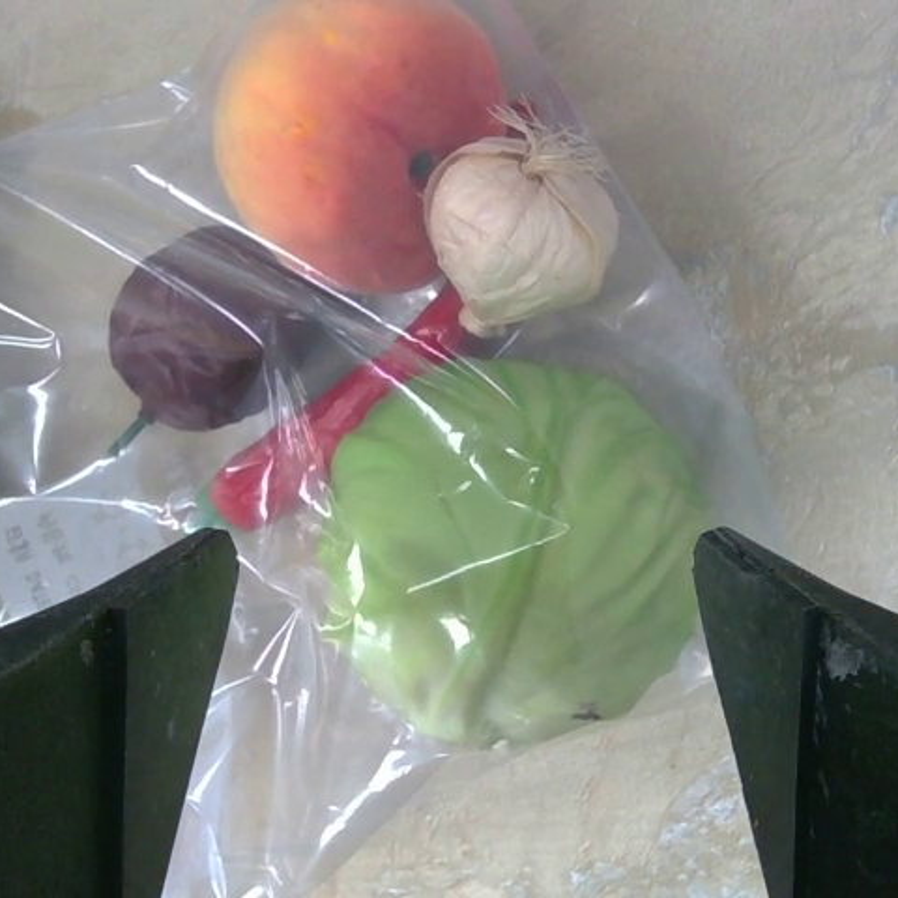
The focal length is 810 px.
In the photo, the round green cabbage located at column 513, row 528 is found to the right of the gripper.
